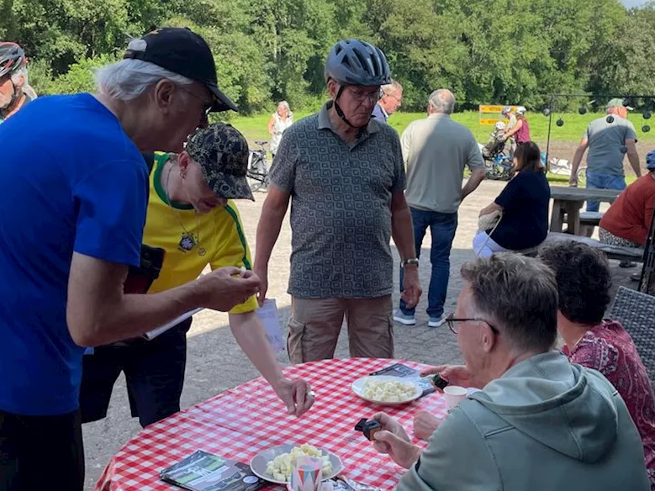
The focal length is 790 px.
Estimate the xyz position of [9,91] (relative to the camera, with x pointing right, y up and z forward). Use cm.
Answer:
(-165, 80, 413)

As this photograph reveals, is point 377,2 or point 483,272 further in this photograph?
point 377,2

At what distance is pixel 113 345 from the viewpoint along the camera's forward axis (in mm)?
2723

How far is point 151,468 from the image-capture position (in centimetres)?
211

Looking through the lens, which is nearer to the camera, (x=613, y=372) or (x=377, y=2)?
(x=613, y=372)

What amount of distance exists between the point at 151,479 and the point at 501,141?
1647 centimetres

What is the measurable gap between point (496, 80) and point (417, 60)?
8.82 metres

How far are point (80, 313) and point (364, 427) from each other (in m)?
0.91

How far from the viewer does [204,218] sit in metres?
2.68

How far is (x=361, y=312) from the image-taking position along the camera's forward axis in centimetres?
364

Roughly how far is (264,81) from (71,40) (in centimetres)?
1132

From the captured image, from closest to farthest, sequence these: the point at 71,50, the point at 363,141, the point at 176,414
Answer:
1. the point at 176,414
2. the point at 363,141
3. the point at 71,50

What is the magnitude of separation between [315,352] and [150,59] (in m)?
2.03

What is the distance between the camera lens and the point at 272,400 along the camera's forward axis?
2.66m

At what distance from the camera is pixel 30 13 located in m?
28.6

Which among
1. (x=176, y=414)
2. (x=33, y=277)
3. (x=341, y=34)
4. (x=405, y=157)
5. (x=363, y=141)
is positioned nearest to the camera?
(x=33, y=277)

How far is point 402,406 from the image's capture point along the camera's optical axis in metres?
2.65

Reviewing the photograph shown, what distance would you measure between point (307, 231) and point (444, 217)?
3.38 metres

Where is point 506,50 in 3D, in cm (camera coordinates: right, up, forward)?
(1366, 1484, 5999)

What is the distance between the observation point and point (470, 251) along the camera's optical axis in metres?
9.80

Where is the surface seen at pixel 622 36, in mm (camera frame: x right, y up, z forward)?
(24371, 17249, 64823)

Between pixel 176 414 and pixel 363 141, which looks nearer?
pixel 176 414

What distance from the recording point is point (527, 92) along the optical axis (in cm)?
6059
